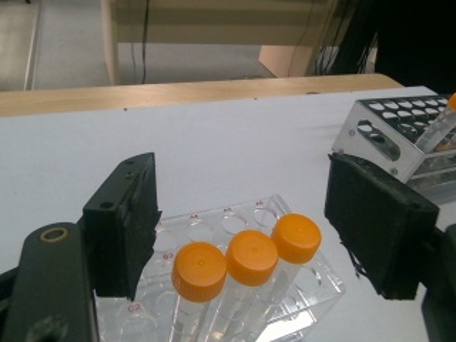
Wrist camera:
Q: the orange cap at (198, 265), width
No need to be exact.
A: 2 cm.
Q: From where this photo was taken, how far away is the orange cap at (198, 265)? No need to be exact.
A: 12 cm.
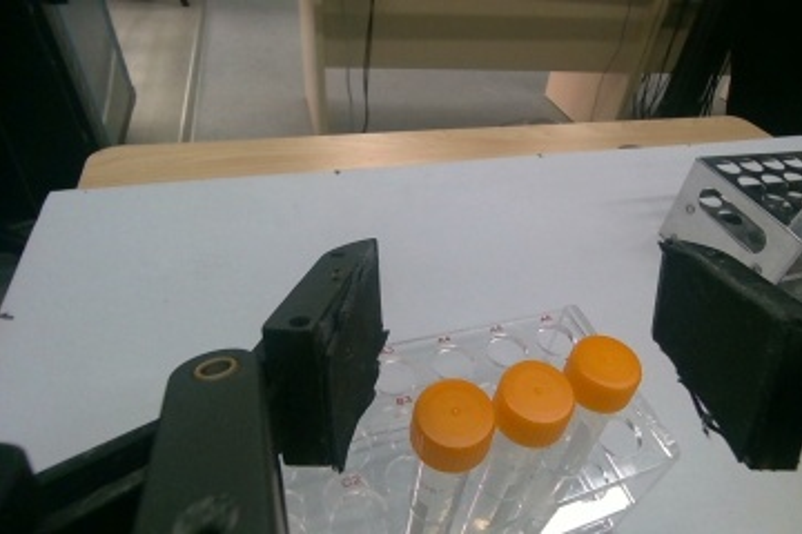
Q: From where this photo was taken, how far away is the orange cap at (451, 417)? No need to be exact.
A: 12 cm.
